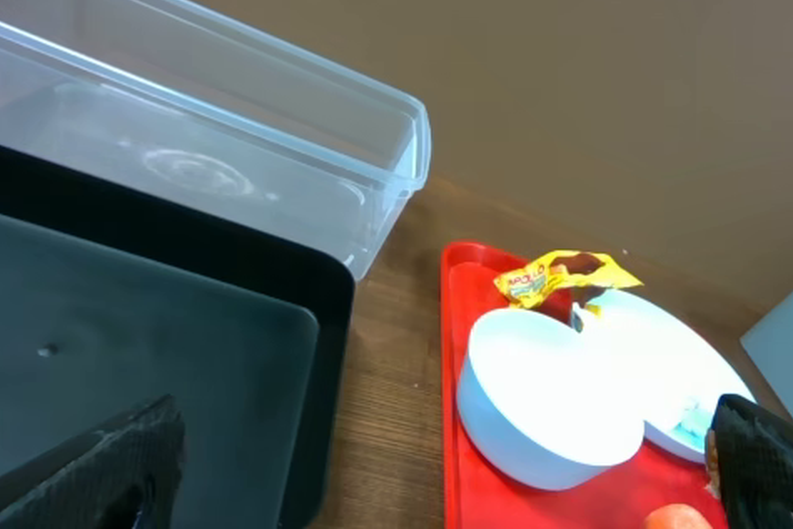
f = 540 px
If the red tray at x=656, y=479 must leave the photo by the nearest side, which way does it travel, right or left?
=> right
A vertical line starts at the photo's centre and slides sideways. To cross the red tray at x=656, y=479 before reaching a side edge, which way should it slide, left or right?
=> right
